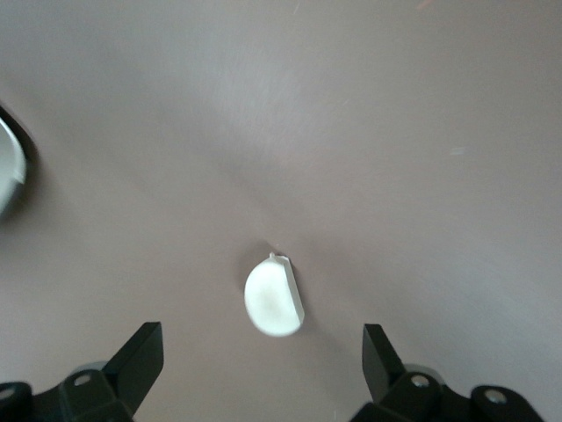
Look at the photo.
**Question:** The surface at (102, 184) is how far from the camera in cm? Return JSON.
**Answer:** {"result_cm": 33.5}

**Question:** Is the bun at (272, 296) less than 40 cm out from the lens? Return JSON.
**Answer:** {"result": true}

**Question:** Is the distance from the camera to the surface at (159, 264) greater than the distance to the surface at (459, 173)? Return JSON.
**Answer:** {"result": true}

